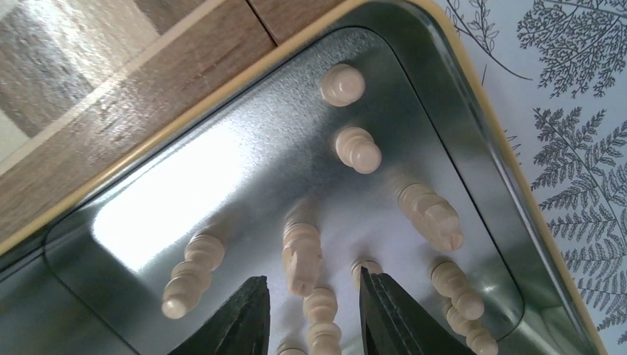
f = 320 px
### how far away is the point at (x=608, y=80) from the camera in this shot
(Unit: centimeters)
14.1 centimeters.

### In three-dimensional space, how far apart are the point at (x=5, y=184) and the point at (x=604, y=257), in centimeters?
27.4 centimeters.

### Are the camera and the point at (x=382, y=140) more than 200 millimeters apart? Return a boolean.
False

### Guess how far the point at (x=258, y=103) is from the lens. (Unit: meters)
0.131 meters.

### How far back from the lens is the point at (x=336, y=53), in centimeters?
12.7 centimeters.

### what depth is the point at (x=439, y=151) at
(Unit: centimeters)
14.2 centimeters.

